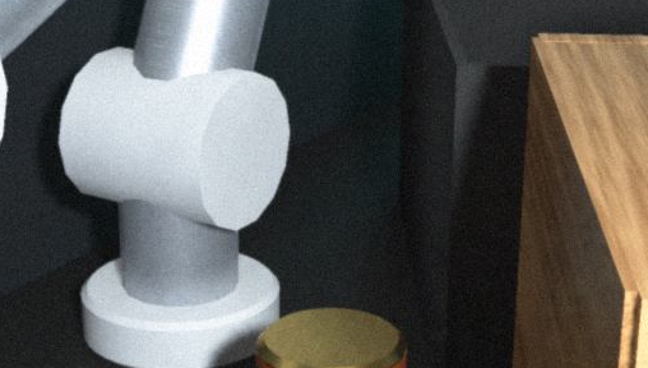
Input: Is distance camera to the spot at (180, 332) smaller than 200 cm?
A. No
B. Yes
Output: B
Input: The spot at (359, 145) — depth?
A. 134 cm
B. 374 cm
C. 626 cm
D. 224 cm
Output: A
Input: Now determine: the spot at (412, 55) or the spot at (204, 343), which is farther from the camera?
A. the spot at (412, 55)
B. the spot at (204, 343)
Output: A
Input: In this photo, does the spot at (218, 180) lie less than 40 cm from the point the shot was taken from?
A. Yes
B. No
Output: B
